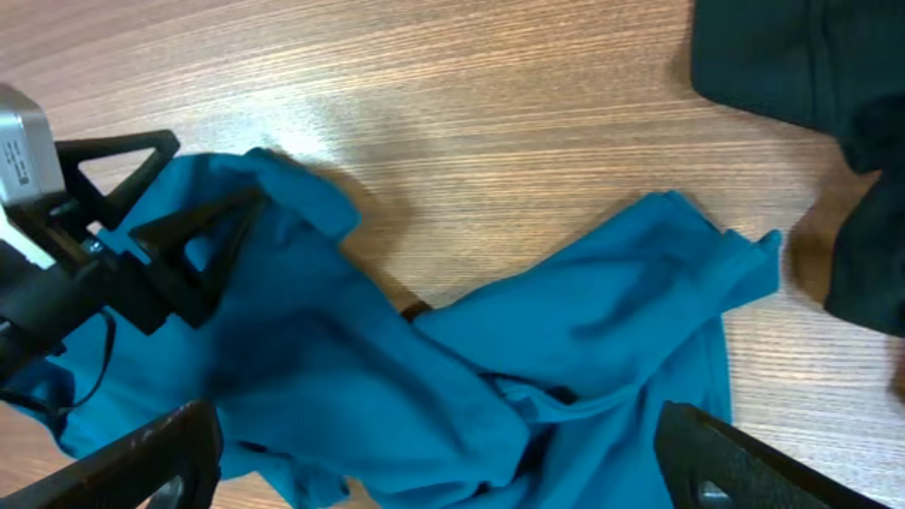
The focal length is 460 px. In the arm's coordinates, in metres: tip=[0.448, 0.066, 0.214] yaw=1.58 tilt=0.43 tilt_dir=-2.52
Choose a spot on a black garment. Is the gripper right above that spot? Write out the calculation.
Black garment: at (796, 58)
Spot straight below the gripper: (531, 284)
Offset right in the picture: about 0.134 m
Offset up in the picture: about 0.126 m
Picture right, in the arm's axes = (cos(yaw), sin(yaw)) = (cos(1.58), sin(1.58)) = (-0.009, 1.000)
Picture up, in the arm's axes = (-sin(yaw), cos(yaw)) = (-1.000, -0.009)
Move = offset right * picture right + offset up * picture up = 0.134 * (-0.009, 1.000) + 0.126 * (-1.000, -0.009) = (-0.127, 0.133) m
New position = tip + move = (0.448, 0.066) + (-0.127, 0.133) = (0.321, 0.199) m
Distance to move = sqrt((-0.127)^2 + 0.133^2) = 0.184 m
Lined up (within 0.02 m)? 0.184 >= 0.02, so no
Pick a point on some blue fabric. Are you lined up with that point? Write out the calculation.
Blue fabric: at (482, 407)
Spot straight below the gripper: (531, 284)
Offset right in the picture: about -0.027 m
Offset up in the picture: about -0.078 m
Picture right, in the arm's axes = (cos(yaw), sin(yaw)) = (cos(1.58), sin(1.58)) = (-0.009, 1.000)
Picture up, in the arm's axes = (-sin(yaw), cos(yaw)) = (-1.000, -0.009)
Move = offset right * picture right + offset up * picture up = -0.027 * (-0.009, 1.000) + (-0.078) * (-1.000, -0.009) = (0.078, -0.026) m
New position = tip + move = (0.448, 0.066) + (0.078, -0.026) = (0.526, 0.040) m
Distance to move = sqrt(0.078^2 + (-0.026)^2) = 0.082 m
Lined up (within 0.02 m)? 0.082 >= 0.02, so no
